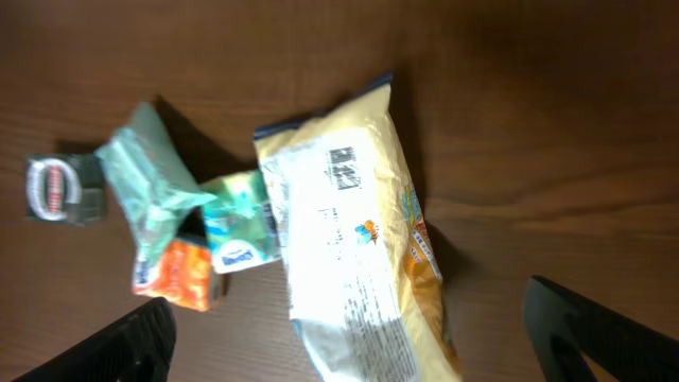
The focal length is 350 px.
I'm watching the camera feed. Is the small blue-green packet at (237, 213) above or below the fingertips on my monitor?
above
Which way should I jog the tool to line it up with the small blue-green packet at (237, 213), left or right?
left
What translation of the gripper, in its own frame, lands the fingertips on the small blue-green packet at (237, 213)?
left: 74 millimeters; down: 51 millimeters; forward: 152 millimeters
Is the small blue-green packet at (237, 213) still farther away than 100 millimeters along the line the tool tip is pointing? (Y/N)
Y
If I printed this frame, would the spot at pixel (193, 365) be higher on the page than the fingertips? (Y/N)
N
